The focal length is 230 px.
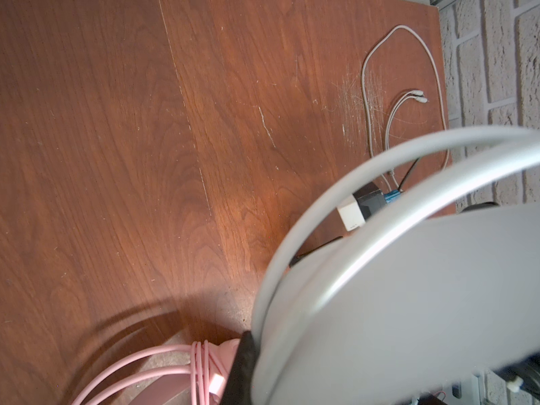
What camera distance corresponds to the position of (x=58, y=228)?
0.643 feet

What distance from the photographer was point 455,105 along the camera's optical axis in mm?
583

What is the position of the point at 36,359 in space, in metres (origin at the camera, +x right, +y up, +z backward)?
(-0.207, -0.129, -0.187)

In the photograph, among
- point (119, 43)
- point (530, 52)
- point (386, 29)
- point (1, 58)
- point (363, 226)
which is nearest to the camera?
point (363, 226)

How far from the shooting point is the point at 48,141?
0.193 m

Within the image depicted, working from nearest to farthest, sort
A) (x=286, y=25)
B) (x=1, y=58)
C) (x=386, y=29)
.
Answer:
(x=1, y=58) → (x=286, y=25) → (x=386, y=29)

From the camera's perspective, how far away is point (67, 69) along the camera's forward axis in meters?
0.201

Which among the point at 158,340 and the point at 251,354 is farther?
the point at 158,340

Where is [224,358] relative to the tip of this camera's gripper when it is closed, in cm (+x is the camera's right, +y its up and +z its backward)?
(-4.1, -9.2, -12.8)

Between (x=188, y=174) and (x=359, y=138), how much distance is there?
0.294 metres

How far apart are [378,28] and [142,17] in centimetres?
39.1

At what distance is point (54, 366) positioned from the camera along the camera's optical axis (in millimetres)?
193

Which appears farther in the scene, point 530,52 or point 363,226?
point 530,52

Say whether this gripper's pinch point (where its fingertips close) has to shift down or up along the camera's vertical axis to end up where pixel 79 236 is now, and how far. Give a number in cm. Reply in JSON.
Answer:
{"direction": "up", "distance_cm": 2.4}

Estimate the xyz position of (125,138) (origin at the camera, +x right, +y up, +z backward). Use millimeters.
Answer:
(-145, 60, -223)

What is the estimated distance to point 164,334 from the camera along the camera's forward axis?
24.1 centimetres

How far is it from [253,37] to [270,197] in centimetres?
19.3

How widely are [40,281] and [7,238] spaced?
0.042m

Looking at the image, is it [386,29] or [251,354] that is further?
[386,29]

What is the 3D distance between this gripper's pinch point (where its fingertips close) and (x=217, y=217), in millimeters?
192

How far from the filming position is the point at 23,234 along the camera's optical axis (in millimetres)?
184

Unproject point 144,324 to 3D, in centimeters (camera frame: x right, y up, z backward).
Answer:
(-13.3, -12.0, -23.1)

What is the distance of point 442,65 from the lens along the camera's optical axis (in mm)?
537

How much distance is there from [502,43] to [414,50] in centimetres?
18.7

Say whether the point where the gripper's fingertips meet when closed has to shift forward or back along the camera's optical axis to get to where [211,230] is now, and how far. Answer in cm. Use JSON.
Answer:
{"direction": "forward", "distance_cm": 17.5}

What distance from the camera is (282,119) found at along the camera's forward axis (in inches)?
12.58

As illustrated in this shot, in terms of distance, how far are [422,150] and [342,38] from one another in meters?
0.382
